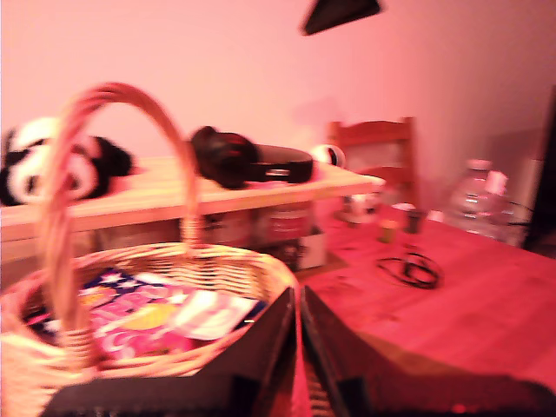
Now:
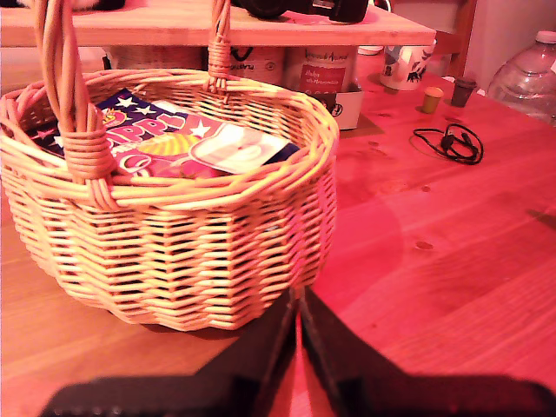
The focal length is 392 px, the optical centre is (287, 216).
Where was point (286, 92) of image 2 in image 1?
[251, 254]
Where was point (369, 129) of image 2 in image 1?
[336, 263]
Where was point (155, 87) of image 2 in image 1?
[139, 260]
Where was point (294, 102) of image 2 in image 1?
[259, 263]
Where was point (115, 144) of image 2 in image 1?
[103, 323]
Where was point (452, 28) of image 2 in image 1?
[398, 162]
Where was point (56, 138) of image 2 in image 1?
[49, 323]
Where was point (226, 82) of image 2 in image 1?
[200, 251]
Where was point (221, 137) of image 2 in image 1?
[197, 304]
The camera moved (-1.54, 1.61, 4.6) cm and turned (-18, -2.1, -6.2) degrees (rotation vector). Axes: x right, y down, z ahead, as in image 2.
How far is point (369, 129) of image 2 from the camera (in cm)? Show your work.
In image 1: (336, 263)
Lens distortion: small
With the camera's turn undone = (336, 263) rotated by (18, 2.1, 6.2) degrees = (353, 145)
Shift in x = 353 - 369 = -16 px
Pixels from centre = 353 - 287 = 66 px
Depth = (focal length * move right - pixels from centre * move ahead) / shift = (392 * (-1.54) - 66 * 4.6) / (-16) = (-603.68 - 303.6) / (-16) = -907.28 / (-16) = 56.7 cm
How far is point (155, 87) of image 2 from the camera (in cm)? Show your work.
In image 1: (139, 260)
Lens distortion: small
With the camera's turn undone = (139, 260) rotated by (18, 2.1, 6.2) degrees = (155, 120)
Shift in y = 120 - 87 = 33 px
Pixels from centre = 120 - 216 = -96 px
Depth = (focal length * move down - pixels from centre * move ahead) / shift = (392 * 1.61 - (-96) * 4.6) / 33 = (631.12 - (-441.6)) / 33 = 1072.72 / 33 = 32.5 cm
